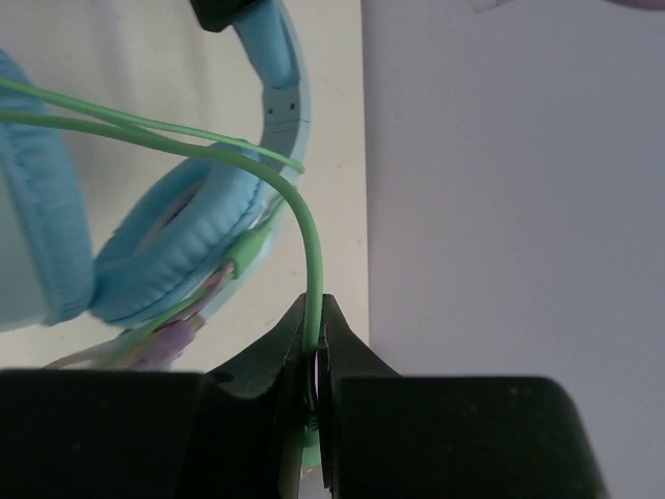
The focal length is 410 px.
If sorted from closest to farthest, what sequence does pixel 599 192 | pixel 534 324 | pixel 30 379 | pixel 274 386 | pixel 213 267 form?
pixel 30 379 → pixel 274 386 → pixel 213 267 → pixel 599 192 → pixel 534 324

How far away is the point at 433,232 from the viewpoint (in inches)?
23.83

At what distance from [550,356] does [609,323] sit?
0.292ft

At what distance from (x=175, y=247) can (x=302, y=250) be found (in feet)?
1.241

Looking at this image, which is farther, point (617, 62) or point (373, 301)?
point (373, 301)

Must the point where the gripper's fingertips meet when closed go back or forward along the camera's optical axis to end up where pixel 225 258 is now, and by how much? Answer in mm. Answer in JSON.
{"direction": "forward", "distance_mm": 26}

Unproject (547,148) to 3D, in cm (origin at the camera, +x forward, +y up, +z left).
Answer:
(48.3, 12.9, -25.7)

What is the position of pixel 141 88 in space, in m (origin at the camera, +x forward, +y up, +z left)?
(0.339, 0.140, 0.160)

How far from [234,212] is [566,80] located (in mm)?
445

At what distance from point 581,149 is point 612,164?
0.037m

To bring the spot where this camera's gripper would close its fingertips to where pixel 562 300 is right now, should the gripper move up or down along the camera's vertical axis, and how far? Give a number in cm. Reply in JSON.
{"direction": "down", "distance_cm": 4.2}

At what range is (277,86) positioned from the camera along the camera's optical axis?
23.4cm

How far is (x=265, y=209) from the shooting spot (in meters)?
0.192

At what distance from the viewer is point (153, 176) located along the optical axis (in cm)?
36.0

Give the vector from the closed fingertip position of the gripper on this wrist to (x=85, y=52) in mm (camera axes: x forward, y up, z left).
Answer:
(152, 169, 179)

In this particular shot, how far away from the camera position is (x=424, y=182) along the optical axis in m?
0.590

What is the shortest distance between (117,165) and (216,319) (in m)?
0.189

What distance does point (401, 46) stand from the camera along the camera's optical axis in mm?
551

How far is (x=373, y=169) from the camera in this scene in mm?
634

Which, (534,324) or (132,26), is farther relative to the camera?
(534,324)

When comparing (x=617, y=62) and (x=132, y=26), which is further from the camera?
(x=617, y=62)

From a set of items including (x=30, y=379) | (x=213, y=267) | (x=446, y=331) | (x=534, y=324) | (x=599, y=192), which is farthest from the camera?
(x=446, y=331)

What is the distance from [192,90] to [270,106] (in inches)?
6.94

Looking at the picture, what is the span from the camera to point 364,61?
0.590m

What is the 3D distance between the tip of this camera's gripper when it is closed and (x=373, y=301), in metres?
0.571

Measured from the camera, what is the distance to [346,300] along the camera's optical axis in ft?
2.165

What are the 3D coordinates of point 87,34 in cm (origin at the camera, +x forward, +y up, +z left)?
(30.0, 16.5, 18.3)
